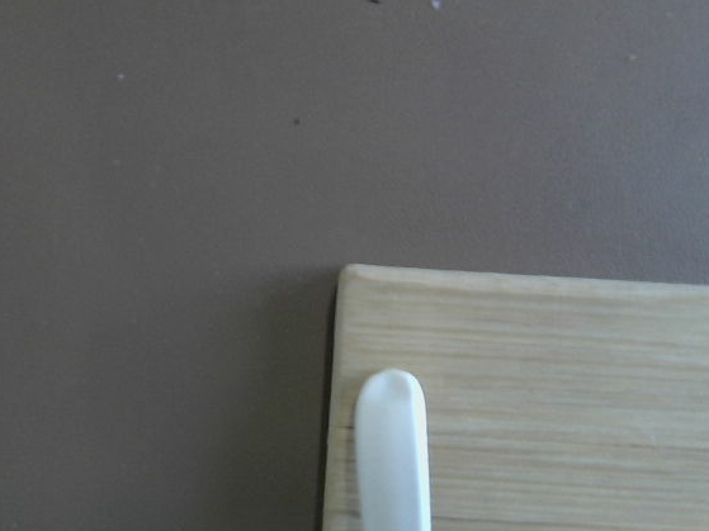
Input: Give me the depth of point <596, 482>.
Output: 153 mm
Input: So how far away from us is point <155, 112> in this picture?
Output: 162 mm
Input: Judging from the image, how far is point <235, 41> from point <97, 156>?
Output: 50 mm
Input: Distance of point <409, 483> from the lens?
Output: 141 mm
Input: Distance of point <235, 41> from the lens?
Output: 161 mm
